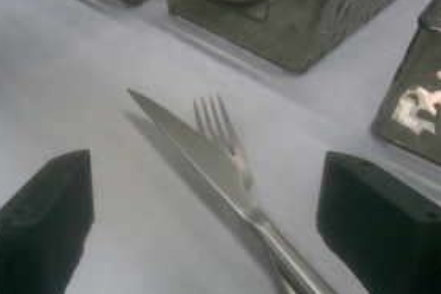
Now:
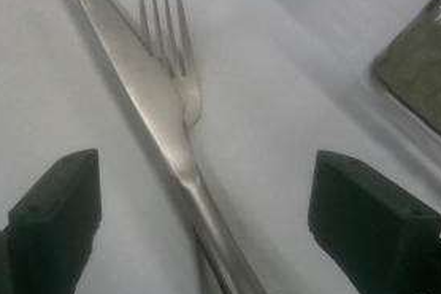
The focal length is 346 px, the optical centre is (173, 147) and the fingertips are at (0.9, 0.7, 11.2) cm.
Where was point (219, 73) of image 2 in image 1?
[259, 151]
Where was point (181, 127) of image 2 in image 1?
[242, 186]
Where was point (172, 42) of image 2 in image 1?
[220, 132]
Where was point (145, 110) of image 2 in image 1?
[212, 177]
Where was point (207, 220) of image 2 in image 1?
[282, 252]
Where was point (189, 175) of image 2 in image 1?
[258, 219]
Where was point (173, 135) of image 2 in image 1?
[238, 191]
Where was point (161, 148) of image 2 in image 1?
[230, 202]
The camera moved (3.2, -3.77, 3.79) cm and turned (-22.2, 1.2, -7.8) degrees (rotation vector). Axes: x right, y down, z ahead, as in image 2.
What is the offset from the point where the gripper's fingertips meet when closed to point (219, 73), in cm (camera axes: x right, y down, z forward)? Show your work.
Same point in image 1: (259, 151)
Lens distortion: small
Corrected for the turn = (259, 151) rotated by (22.2, -1.2, 7.8) degrees = (265, 24)
Disparity in y = 24 - 73 = -49 px
Pixels from centre = 24 - 147 = -123 px
Depth = (focal length × move down - pixels from centre × move ahead) / disparity = (346 × (-3.77) - (-123) × 3.79) / (-49) = (-1304.42 - (-466.17)) / (-49) = -838.25 / (-49) = 17.1 cm
Right of the camera = (x - centre x) × depth / focal length = (219 - 173) × 17.1 / 346 = 2.3 cm
Down from the camera = (y - centre y) × depth / focal length = (73 - 147) × 17.1 / 346 = -3.7 cm
Offset = (right, down, depth) - fingertips = (2.3, -3.7, 17.1) - (0.9, 0.7, 11.2) = (1.4, -4.4, 5.9) cm
Between the fingers? no
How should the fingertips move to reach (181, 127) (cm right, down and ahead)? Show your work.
Same point in image 1: (242, 186)
Lens distortion: small
Corrected for the turn = (242, 186) rotated by (22.2, -1.2, 7.8) degrees = (239, 59)
Disparity in y = 59 - 127 = -68 px
Pixels from centre = 59 - 147 = -88 px
Depth = (focal length × move down - pixels from centre × move ahead) / disparity = (346 × (-3.77) - (-88) × 3.79) / (-68) = (-1304.42 - (-333.52)) / (-68) = -970.9 / (-68) = 14.3 cm
Right of the camera = (x - centre x) × depth / focal length = (181 - 173) × 14.3 / 346 = 0.3 cm
Down from the camera = (y - centre y) × depth / focal length = (127 - 147) × 14.3 / 346 = -0.8 cm
Offset = (right, down, depth) - fingertips = (0.3, -0.8, 14.3) - (0.9, 0.7, 11.2) = (-0.6, -1.5, 3.1) cm
Between the fingers? no
